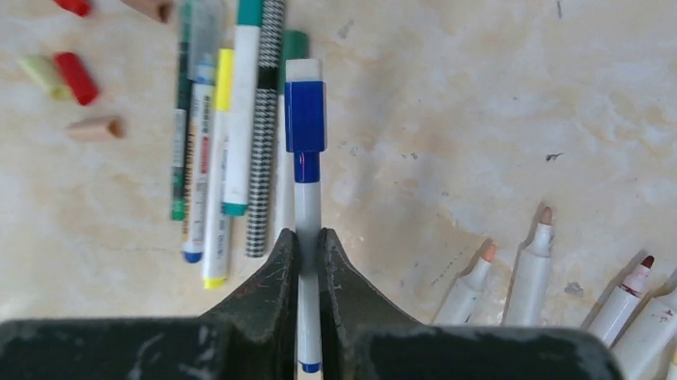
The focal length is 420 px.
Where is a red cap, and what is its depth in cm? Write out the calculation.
Position in the image: (74, 72)
Endpoints: (61, 53), (91, 100)
Span in the image = √((91 − 61)² + (100 − 53)²) = 56 px
Actual span ≈ 3.2 cm
Depth = focal length × actual span / span in the image = 420 × 3.2 / 56 = 24.0 cm
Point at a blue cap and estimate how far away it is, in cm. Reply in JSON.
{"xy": [191, 256], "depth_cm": 21.8}
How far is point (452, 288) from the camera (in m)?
0.192
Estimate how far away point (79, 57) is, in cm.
24.0
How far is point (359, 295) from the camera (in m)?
0.087
